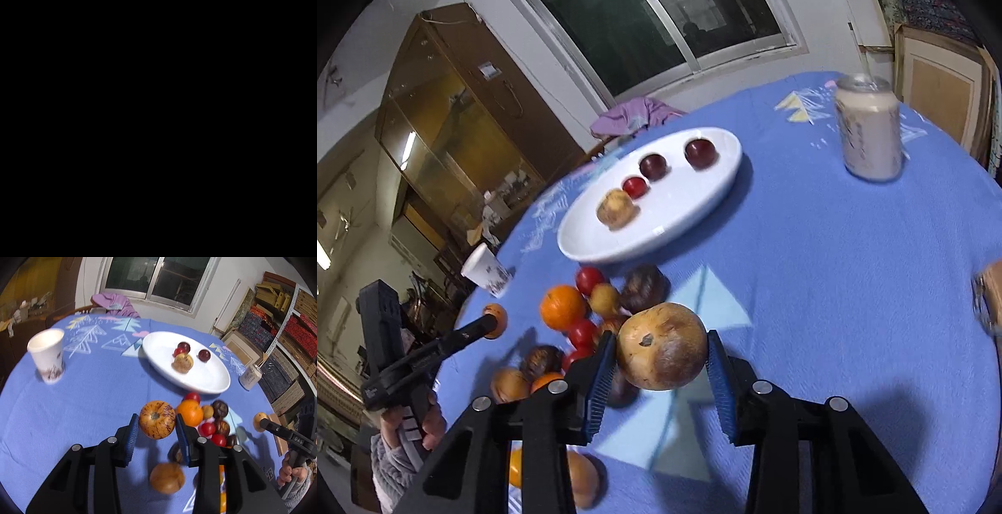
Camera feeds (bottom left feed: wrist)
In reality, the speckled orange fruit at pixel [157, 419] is 3.4 cm wide.
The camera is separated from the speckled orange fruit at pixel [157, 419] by 10.9 cm.
